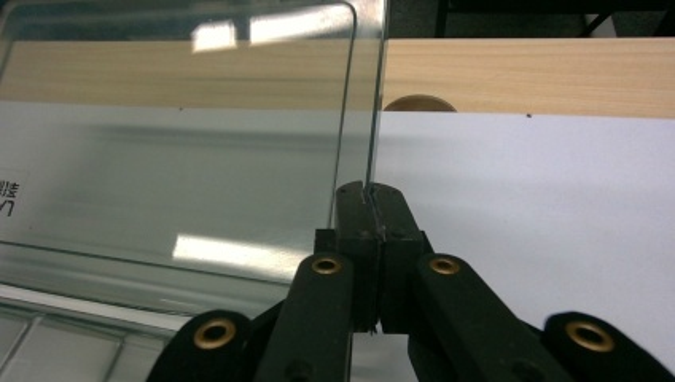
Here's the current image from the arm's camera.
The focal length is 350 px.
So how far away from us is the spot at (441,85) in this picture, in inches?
about 9in
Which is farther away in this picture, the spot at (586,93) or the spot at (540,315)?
the spot at (586,93)
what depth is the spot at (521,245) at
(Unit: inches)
about 6in
